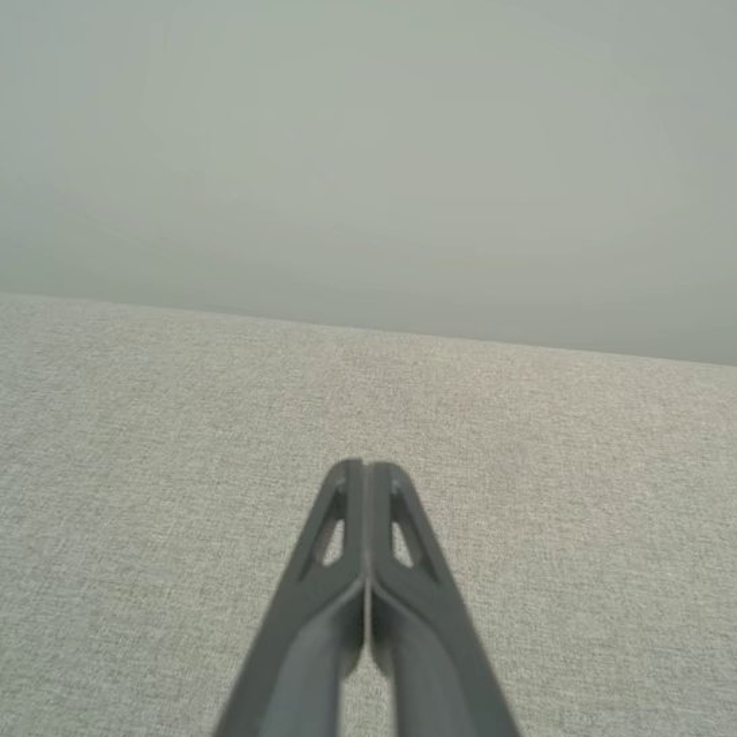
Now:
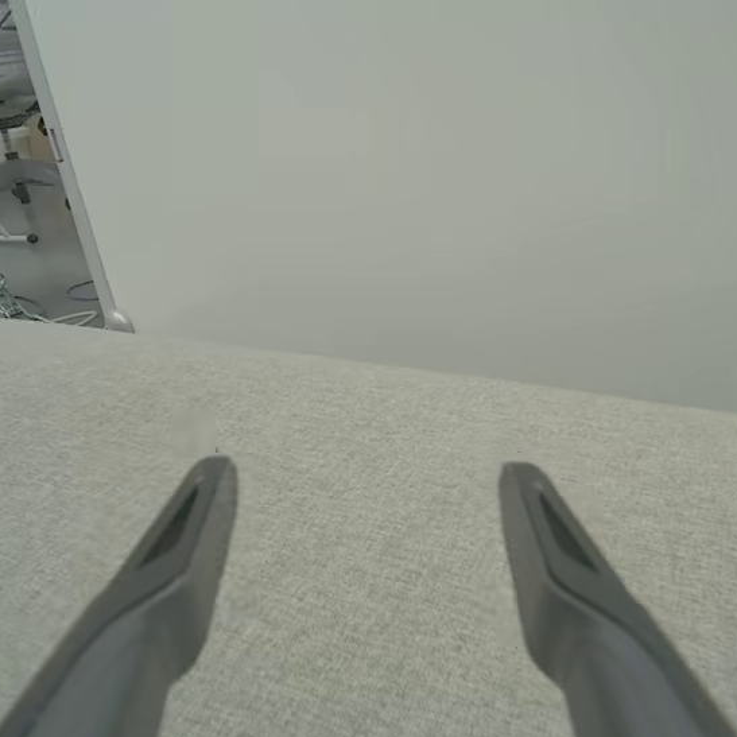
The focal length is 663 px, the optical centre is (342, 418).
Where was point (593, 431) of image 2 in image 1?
[238, 341]
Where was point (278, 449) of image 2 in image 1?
[21, 365]
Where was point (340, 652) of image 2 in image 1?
[69, 470]
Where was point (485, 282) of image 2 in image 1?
[191, 231]
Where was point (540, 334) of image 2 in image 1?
[238, 272]
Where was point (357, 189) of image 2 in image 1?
[76, 149]
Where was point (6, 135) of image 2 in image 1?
out of view
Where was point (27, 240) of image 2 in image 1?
out of view
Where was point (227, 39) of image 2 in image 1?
out of view
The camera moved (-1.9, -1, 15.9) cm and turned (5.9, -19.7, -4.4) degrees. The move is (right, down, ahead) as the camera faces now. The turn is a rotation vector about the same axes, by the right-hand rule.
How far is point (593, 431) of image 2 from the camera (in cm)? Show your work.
Match in image 1: (238, 341)
Lens distortion: small
Without the rotation = (238, 341) rotated by (-5.9, 19.7, 4.4) degrees = (472, 411)
Disparity in x = 472 - 593 = -121 px
Pixels from centre = 472 - 342 = 130 px
Depth = (focal length × move right - pixels from centre × move ahead) / disparity = (663 × (-1.9) - 130 × 15.9) / (-121) = (-1259.7 - 2067) / (-121) = -3326.7 / (-121) = 27.5 cm
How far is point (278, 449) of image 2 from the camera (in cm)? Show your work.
Match in image 1: (21, 365)
Lens distortion: small
Without the rotation = (21, 365) rotated by (-5.9, 19.7, 4.4) degrees = (273, 422)
Disparity in y = 422 - 449 = -27 px
Pixels from centre = 422 - 418 = 4 px
Depth = (focal length × move down - pixels from centre × move ahead) / disparity = (663 × (-1) - 4 × 15.9) / (-27) = (-663 - 63.6) / (-27) = -726.6 / (-27) = 26.9 cm
